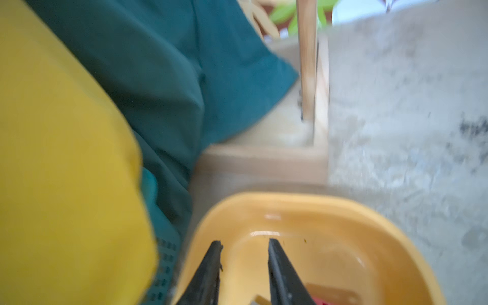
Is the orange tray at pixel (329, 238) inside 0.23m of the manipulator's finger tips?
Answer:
yep
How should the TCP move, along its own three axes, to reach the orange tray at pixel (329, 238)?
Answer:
0.084m to the right, 0.057m down, 0.053m forward
